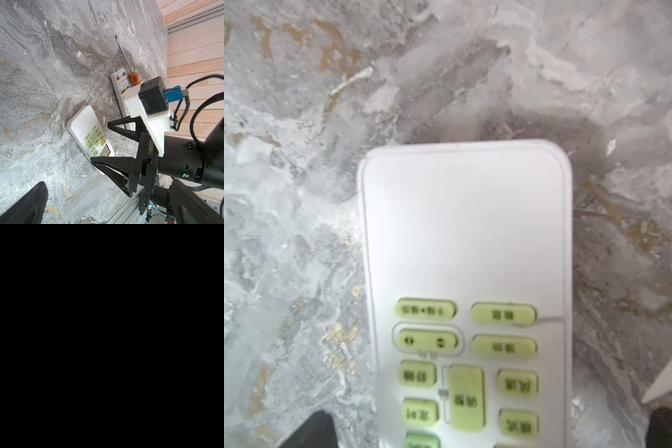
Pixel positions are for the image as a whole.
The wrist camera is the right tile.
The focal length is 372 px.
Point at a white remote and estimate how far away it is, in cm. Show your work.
Location: (466, 248)
Endpoints: (372, 352), (571, 348)
Apparent size = √((571 − 372)² + (352 − 348)²) = 199 px
Real size ≈ 5.4 cm
Depth = focal length × real size / apparent size = 372 × 5.4 / 199 = 10.1 cm
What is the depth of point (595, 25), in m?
0.09
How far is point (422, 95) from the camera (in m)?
0.11
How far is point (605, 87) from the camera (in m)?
0.10
